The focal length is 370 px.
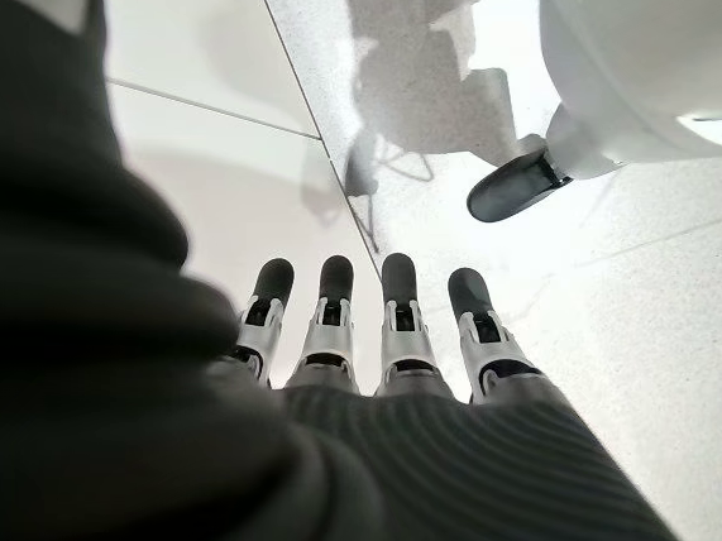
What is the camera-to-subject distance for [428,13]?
50.6 centimetres

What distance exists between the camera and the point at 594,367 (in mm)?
562

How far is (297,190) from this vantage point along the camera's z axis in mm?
396

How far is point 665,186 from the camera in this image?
497mm

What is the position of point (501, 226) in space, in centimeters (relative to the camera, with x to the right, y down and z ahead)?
(19.8, -6.2, 55.0)

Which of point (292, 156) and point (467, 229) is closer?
point (292, 156)

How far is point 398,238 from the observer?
1.901 feet

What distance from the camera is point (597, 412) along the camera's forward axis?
57.4 cm

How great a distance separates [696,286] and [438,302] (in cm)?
32.5

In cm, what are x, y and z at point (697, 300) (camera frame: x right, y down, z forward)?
(43.7, 3.9, 51.4)

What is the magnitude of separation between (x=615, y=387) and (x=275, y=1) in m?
0.739

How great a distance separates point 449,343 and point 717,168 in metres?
0.399

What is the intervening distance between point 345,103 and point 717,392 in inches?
25.62

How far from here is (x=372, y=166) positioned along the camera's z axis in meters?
0.567

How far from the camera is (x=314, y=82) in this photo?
55.4cm

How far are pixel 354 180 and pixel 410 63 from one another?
0.173 meters

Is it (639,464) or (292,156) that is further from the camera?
(639,464)

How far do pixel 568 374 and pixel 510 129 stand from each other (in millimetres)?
362

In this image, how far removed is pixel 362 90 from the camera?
54.4 centimetres

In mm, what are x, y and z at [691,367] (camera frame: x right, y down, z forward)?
(444, 131, 531)
